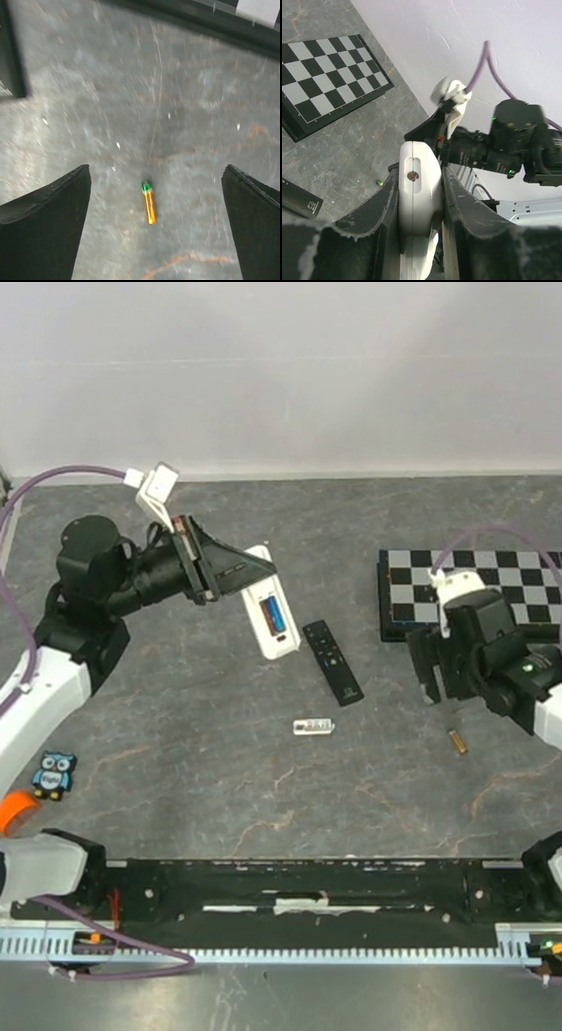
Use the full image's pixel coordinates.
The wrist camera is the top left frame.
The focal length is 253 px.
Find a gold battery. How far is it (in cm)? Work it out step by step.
Location: (149, 203)
Edges: (146, 180), (153, 223)
Span in the image = sqrt((153 - 146)**2 + (223 - 180)**2) = 44 px
Real span ~ 4.6 cm
Distance = focal length * real span / span in the image = 253 * 4.6 / 44 = 26.4 cm
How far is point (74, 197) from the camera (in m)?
0.120
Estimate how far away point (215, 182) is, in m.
0.266
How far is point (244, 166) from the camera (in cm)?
26.7
